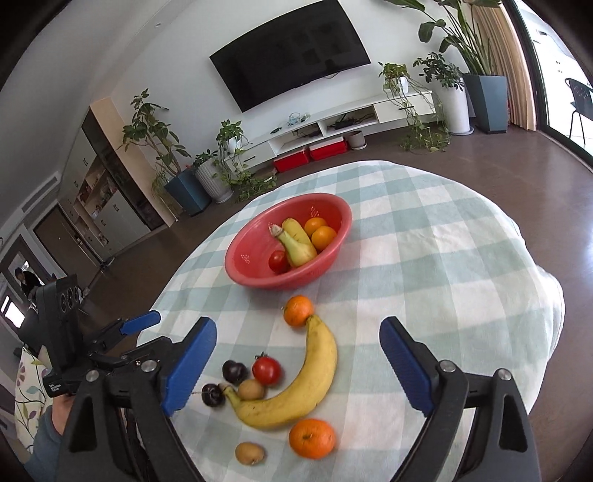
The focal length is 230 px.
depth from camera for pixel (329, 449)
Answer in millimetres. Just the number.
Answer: 131
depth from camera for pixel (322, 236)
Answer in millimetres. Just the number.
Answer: 311
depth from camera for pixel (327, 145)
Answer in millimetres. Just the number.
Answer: 1913
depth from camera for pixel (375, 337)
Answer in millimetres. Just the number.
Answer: 208
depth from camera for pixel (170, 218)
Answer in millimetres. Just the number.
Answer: 2875
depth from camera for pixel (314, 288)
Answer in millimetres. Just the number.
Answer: 293
